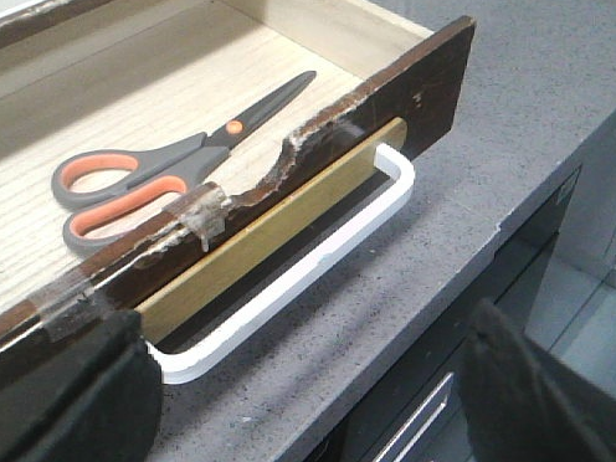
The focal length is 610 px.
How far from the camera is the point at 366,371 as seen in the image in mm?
399

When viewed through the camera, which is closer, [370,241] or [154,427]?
[154,427]

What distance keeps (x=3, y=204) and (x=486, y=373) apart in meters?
0.31

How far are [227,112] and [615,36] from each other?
1.511 ft

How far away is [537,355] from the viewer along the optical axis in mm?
92

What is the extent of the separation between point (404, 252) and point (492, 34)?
325 mm

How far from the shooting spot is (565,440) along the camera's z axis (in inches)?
3.15

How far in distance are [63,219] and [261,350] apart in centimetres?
15.3

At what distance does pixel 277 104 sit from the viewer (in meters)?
0.38

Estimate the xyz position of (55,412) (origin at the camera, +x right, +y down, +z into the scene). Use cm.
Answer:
(-3.2, 2.3, 8.0)

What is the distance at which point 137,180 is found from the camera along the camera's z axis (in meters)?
0.34

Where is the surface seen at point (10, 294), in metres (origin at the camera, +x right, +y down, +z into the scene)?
(-0.143, 0.031, 0.298)

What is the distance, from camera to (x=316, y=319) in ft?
1.38

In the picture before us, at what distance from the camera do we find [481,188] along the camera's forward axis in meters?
0.49

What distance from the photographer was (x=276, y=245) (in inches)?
11.21

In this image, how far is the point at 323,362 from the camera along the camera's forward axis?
39.8 cm

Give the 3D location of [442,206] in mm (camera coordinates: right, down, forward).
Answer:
(107, -19, 484)

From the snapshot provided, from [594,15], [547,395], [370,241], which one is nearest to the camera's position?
[547,395]

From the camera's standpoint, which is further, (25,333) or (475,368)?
(25,333)

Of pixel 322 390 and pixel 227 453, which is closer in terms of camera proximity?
pixel 227 453

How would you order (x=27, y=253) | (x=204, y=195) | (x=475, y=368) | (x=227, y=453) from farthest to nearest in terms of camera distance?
1. (x=227, y=453)
2. (x=27, y=253)
3. (x=204, y=195)
4. (x=475, y=368)

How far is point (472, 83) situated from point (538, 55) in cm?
8.5

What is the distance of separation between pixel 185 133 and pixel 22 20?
0.11m
